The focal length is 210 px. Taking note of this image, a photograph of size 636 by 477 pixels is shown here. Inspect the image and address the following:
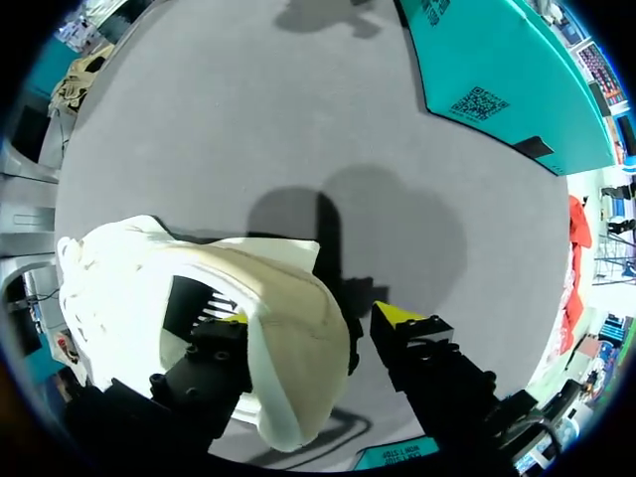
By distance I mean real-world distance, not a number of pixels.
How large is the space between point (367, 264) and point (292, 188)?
81mm

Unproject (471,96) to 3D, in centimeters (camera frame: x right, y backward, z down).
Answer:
(12.2, -11.1, -10.7)

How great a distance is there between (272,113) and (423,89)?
14.7 cm

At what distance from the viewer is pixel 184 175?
15.3cm

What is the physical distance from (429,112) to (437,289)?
0.536 feet

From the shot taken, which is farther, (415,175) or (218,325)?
(415,175)

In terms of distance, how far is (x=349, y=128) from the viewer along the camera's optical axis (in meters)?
0.16

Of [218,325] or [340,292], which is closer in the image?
[218,325]

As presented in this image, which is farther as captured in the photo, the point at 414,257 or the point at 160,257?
the point at 414,257

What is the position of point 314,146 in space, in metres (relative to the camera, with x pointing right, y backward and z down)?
(-0.005, -0.156, -0.065)

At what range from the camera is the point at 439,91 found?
13.2 centimetres

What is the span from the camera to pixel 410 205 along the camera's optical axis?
0.519ft

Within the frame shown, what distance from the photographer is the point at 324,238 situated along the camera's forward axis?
0.513 ft

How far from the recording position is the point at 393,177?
0.16 meters

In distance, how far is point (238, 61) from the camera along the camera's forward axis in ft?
0.50

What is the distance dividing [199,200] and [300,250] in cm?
9.5

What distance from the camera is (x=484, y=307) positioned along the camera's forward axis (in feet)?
0.53

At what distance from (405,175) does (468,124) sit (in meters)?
0.10

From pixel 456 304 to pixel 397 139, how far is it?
0.523 ft

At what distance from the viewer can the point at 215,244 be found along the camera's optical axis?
0.498 ft

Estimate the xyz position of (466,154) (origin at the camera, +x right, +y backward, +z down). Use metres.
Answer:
(0.142, -0.160, -0.073)
